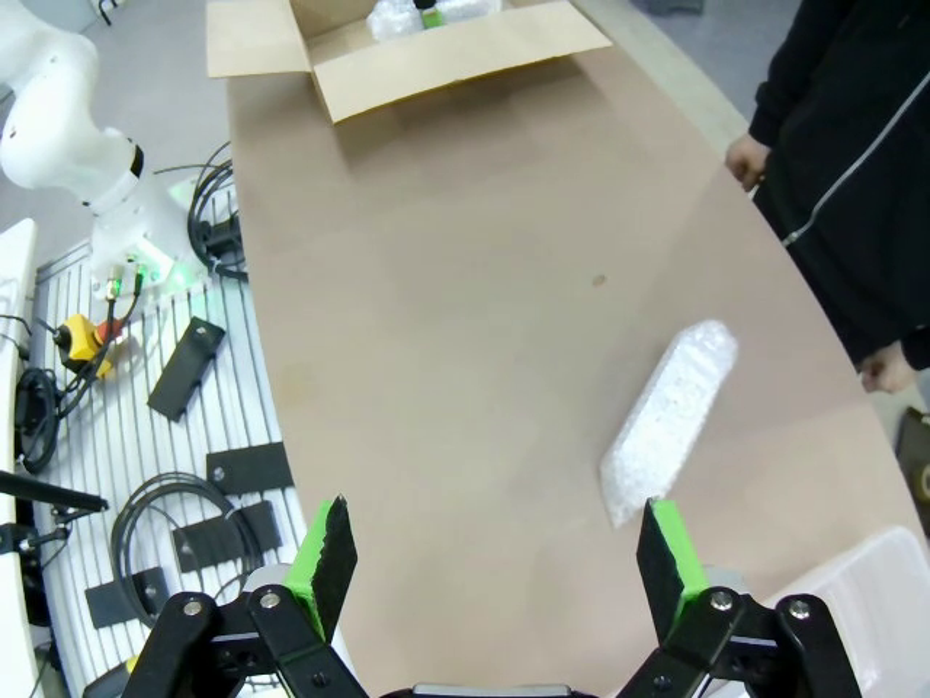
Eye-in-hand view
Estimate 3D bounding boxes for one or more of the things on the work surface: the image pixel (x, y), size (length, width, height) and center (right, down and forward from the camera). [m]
- bubble wrapped package: [664, 423]; [0.182, 0.059, 0.082]; [0.169, 0.064, 0.434] m

